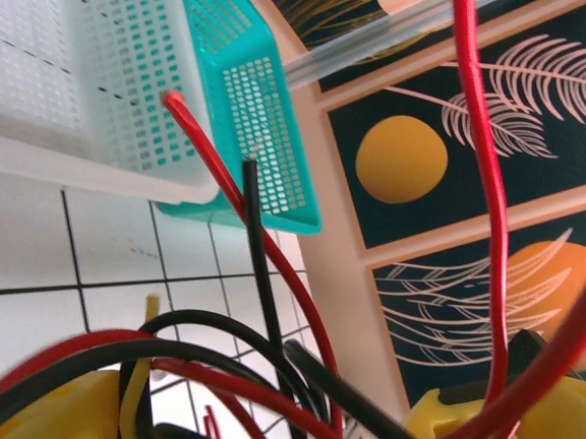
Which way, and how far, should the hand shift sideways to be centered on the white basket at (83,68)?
left by 22.2 cm

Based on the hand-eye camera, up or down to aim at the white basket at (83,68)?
up

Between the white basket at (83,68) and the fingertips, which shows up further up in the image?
the white basket at (83,68)

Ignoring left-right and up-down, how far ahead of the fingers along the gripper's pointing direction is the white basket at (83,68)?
around 33.6 cm

